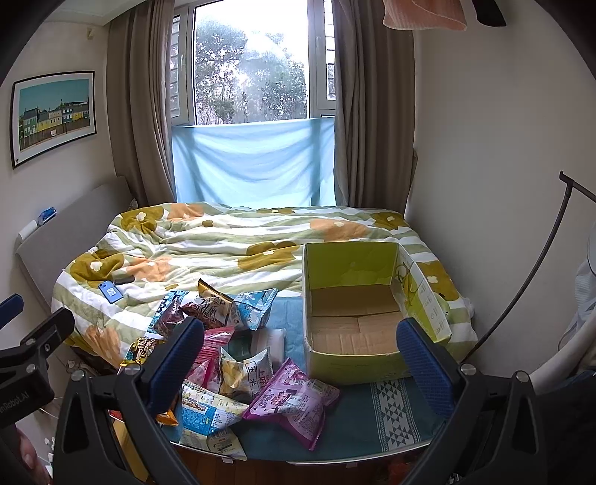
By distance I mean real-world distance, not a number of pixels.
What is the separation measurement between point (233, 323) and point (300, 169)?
1313 millimetres

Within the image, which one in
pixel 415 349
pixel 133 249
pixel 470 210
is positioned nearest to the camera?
pixel 415 349

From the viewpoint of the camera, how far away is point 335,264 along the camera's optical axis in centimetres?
54.8

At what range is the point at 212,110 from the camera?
1.272 m

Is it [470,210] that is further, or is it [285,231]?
[285,231]

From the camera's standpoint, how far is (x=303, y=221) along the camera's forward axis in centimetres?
118.0

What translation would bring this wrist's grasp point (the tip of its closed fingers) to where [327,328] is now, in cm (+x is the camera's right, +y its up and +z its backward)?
(5.9, -11.9, -33.3)

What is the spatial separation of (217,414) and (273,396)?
9.3cm

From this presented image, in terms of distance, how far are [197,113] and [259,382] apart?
65.43 inches

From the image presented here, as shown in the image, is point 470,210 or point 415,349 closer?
point 415,349

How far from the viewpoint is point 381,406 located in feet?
1.024

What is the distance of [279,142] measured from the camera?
1.414 m

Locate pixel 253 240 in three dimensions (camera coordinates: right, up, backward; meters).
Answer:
(-0.217, 0.068, -1.074)

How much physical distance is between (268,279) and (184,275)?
1.267 feet

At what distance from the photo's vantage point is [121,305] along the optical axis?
720 mm

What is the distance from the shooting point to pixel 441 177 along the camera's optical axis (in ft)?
3.283

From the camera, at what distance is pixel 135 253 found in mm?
949

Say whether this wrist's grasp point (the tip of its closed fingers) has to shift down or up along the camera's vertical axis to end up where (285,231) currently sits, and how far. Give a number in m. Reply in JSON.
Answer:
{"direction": "up", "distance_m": 0.150}

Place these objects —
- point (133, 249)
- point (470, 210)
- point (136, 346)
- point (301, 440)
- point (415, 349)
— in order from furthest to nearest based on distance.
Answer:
1. point (133, 249)
2. point (470, 210)
3. point (136, 346)
4. point (301, 440)
5. point (415, 349)

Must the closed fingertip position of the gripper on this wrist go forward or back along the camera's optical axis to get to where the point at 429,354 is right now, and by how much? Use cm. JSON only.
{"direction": "back", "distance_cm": 5.2}

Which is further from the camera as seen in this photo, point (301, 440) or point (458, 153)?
point (458, 153)

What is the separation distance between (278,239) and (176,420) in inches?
34.91

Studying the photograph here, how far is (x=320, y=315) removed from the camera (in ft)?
1.616

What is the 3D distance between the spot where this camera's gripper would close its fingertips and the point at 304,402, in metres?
0.219

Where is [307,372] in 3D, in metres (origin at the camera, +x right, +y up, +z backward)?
(0.014, -0.192, -0.341)

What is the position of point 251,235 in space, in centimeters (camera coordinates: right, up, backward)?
(-23.3, 9.4, -110.3)

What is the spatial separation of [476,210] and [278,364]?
970 millimetres
